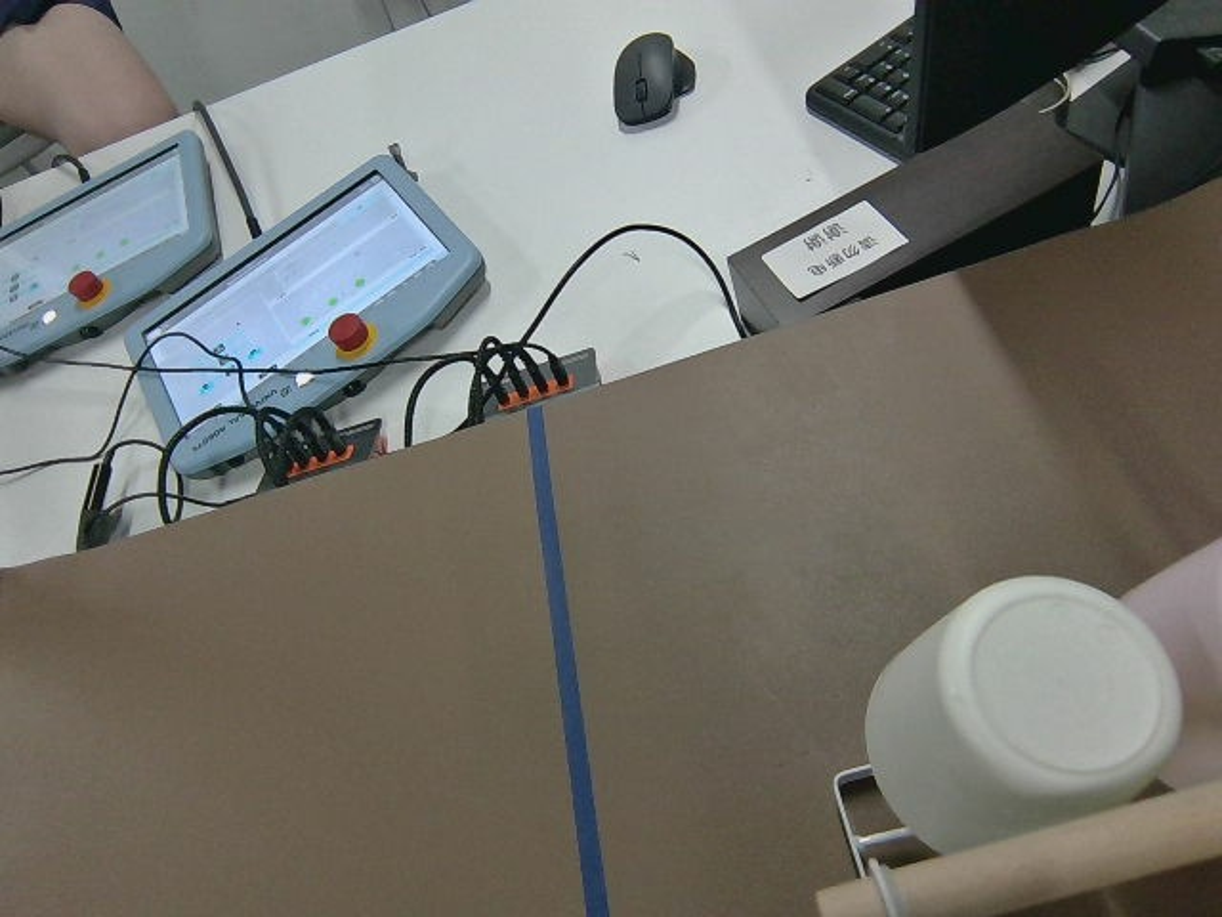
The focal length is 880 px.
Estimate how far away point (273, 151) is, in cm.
95.4
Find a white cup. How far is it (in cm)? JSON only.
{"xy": [1022, 717], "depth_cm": 21.6}
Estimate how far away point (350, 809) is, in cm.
42.2
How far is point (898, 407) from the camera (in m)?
0.454
